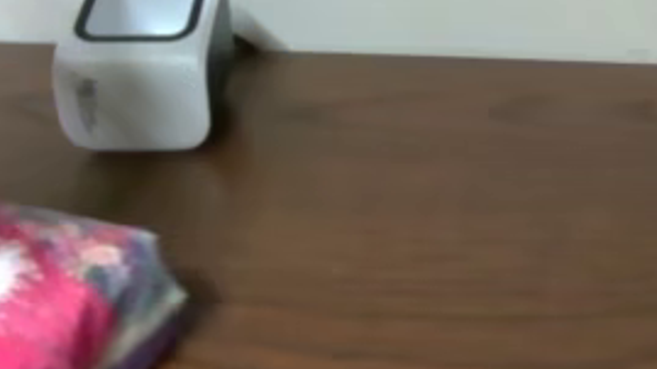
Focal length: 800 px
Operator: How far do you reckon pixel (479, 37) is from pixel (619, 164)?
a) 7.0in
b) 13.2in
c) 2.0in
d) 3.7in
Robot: a) 7.0in
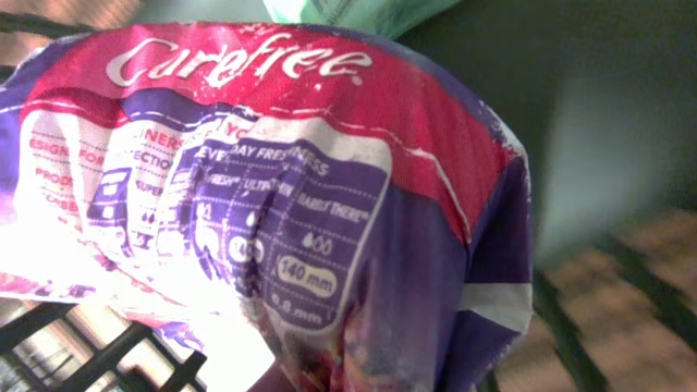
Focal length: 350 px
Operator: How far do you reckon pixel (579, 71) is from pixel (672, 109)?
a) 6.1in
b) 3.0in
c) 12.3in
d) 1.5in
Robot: d) 1.5in
